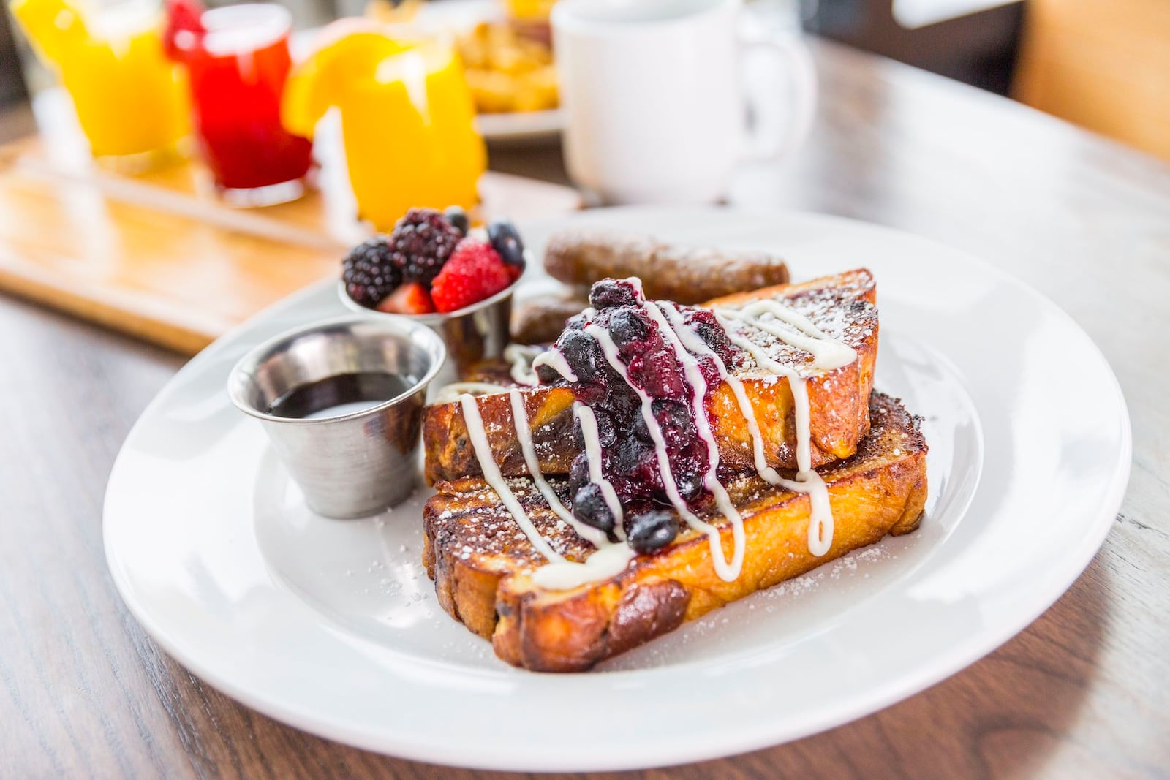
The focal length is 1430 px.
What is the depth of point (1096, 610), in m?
0.354
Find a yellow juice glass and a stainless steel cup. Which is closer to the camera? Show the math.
Yellow juice glass: at (391, 117), depth ≈ 53.1 cm
Stainless steel cup: at (346, 440), depth ≈ 40.1 cm
Compare the depths: 40.1 < 53.1
Closer: stainless steel cup
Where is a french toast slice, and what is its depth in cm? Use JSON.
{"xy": [665, 575], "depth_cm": 35.5}
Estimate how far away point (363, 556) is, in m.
0.399
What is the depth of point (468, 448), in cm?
39.9
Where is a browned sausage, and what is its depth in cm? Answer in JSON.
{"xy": [661, 265], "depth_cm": 45.5}
